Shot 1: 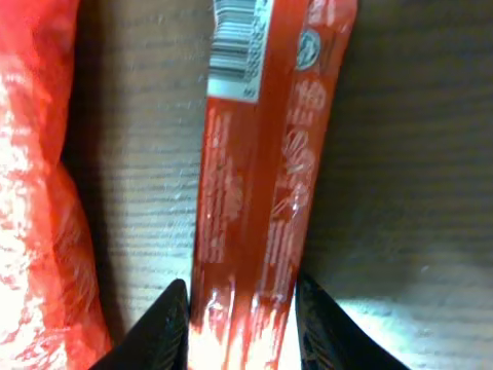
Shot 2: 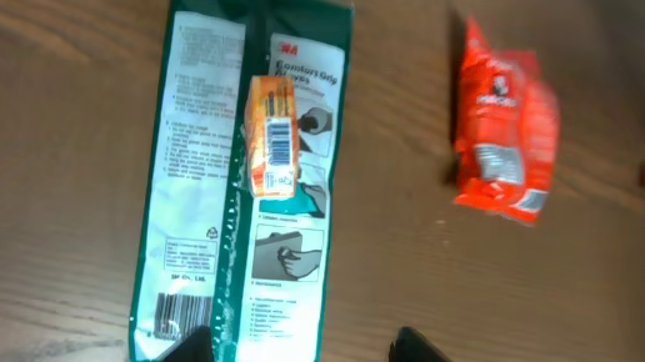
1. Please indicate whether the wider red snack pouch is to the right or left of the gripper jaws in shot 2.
Right
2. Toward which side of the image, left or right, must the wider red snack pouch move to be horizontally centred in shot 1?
Right
